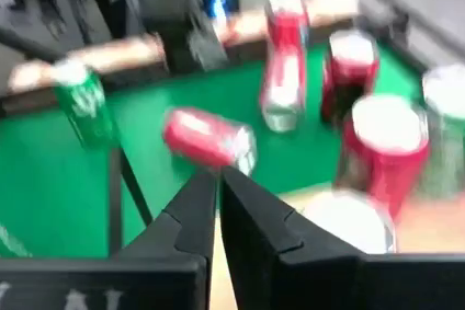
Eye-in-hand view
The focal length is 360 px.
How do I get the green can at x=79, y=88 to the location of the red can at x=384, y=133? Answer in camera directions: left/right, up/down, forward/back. right: 11.9 in, then down: 2.2 in, then back: 8.3 in
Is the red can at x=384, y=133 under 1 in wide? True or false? false
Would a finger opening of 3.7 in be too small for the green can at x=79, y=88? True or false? false
